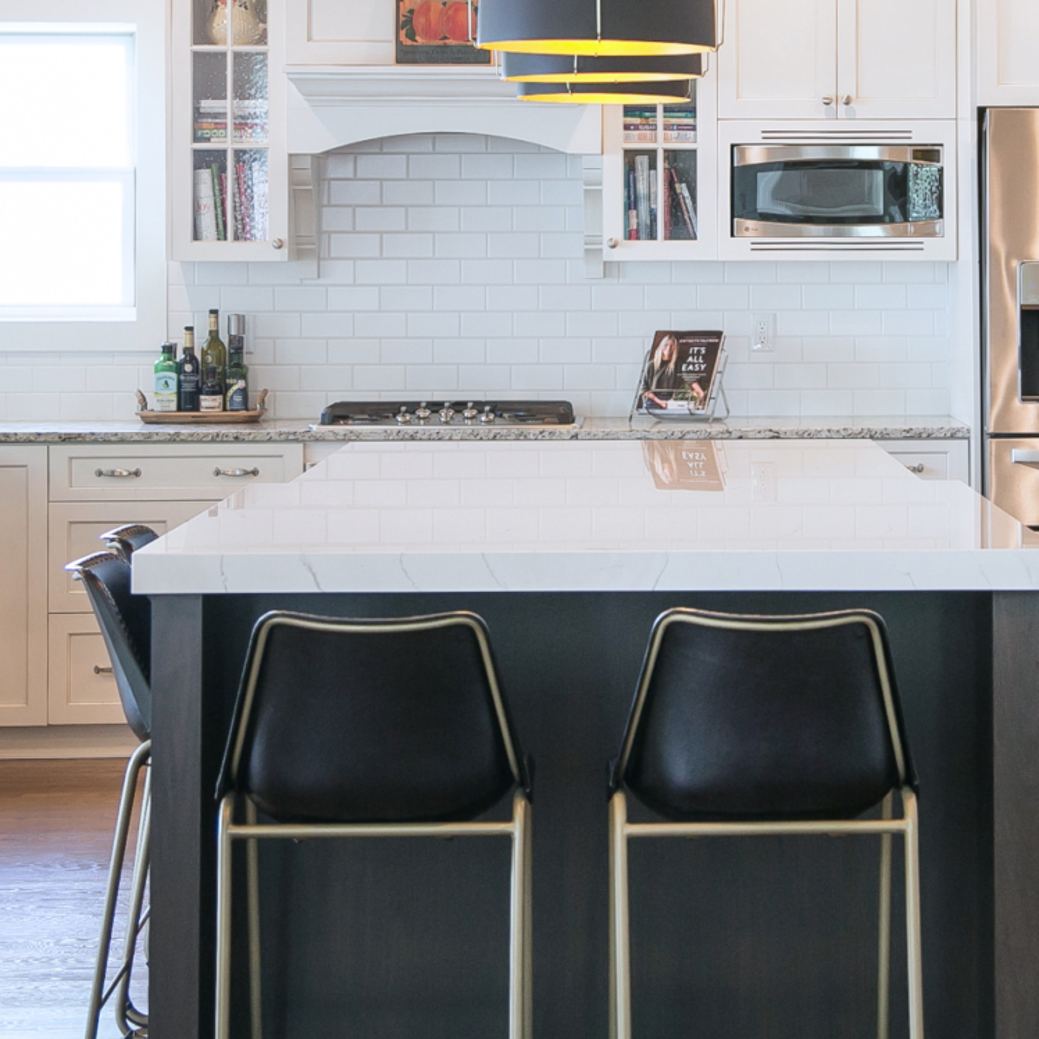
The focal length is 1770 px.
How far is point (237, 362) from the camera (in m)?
5.535
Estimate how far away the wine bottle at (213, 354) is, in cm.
550.8
